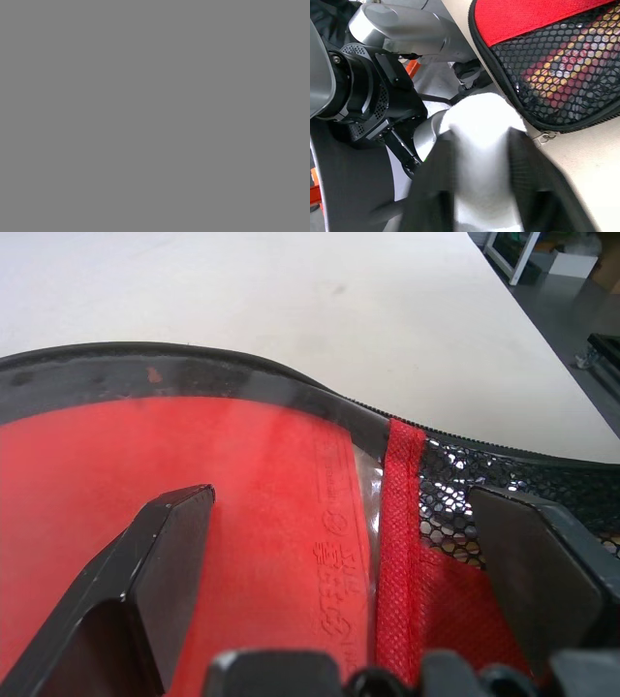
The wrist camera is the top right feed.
est. distance the white pom-pom located at column 485, row 133 to the table tennis paddle located at column 564, row 54:
8.7 centimeters.
measured depth of the table tennis paddle located at column 564, row 54:
13.4 centimeters.
the white pom-pom located at column 485, row 133/the surface at column 422, row 32 farther from lens:
The surface at column 422, row 32.
